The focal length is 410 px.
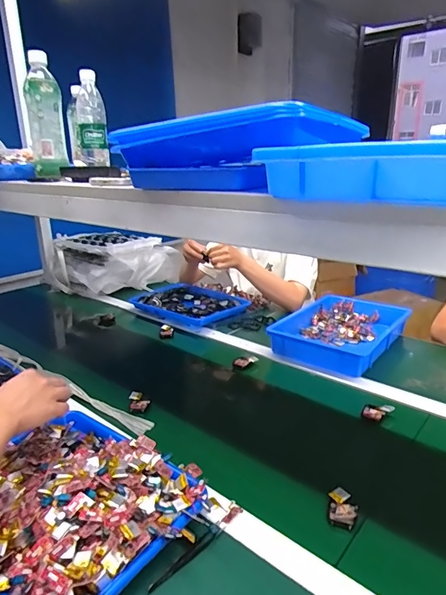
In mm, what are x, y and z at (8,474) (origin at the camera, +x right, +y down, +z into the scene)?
(-284, 235, 547)

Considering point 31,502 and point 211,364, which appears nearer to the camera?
point 31,502

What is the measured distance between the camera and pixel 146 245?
143.9 cm

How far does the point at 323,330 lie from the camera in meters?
1.068

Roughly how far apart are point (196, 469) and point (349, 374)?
0.427 meters

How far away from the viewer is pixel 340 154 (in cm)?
32.7

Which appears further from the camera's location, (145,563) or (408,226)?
(145,563)

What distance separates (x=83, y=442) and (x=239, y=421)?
97.0 cm

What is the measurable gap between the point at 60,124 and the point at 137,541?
0.677 metres

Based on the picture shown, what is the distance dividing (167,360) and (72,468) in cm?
80.0

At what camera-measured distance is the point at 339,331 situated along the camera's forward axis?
3.476 ft

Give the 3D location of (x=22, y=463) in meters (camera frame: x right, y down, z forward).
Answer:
(-0.275, 0.226, 0.565)

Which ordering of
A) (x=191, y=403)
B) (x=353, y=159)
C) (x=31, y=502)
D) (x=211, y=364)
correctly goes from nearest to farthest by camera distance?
(x=353, y=159), (x=31, y=502), (x=211, y=364), (x=191, y=403)

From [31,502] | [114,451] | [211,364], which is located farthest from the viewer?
[211,364]

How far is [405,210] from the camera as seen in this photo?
324 millimetres

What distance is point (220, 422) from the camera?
5.005 feet

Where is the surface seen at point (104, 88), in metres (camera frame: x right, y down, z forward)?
(-0.537, -0.949, 1.877)

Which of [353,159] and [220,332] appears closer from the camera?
[353,159]

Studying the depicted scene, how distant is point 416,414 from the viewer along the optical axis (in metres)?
0.733

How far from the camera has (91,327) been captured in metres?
1.419

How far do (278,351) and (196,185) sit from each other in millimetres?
571

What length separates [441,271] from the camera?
0.322 m

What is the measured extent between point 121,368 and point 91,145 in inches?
27.14
